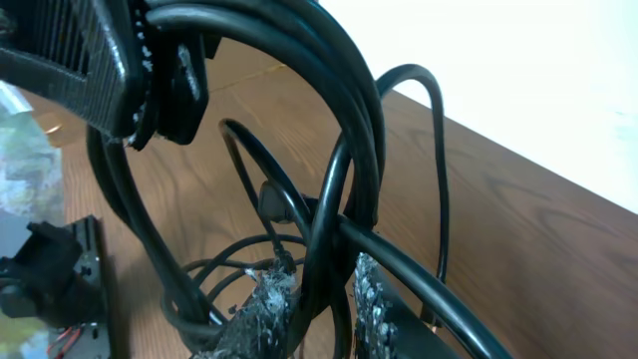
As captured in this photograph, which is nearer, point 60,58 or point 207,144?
point 60,58

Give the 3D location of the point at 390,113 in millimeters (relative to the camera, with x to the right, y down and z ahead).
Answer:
(179, -156, 781)

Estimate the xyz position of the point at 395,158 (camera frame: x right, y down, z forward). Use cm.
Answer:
(16.1, -4.0, 66.0)

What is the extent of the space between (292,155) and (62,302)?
44.9 centimetres

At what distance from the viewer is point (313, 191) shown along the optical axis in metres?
0.609

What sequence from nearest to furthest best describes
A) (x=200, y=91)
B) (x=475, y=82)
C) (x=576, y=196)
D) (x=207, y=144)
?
1. (x=200, y=91)
2. (x=576, y=196)
3. (x=475, y=82)
4. (x=207, y=144)

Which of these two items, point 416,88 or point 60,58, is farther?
point 416,88

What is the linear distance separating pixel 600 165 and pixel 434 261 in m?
0.323

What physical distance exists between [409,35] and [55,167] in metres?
0.904

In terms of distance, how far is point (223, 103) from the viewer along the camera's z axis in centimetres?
89.7

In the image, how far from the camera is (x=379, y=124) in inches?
3.66

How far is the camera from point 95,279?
48.0cm

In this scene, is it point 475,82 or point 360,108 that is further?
point 475,82

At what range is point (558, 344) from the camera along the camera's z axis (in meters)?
0.381

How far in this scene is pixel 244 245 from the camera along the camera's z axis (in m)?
0.532

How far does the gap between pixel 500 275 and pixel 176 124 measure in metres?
0.499

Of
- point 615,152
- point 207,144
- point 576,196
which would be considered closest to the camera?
point 615,152

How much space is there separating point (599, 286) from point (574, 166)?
0.722ft

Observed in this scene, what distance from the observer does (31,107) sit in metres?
0.761

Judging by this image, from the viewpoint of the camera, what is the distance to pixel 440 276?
45.6 centimetres

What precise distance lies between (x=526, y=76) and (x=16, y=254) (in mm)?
766

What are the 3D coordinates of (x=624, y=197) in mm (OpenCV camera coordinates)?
(490, 32, 509)

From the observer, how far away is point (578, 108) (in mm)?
510
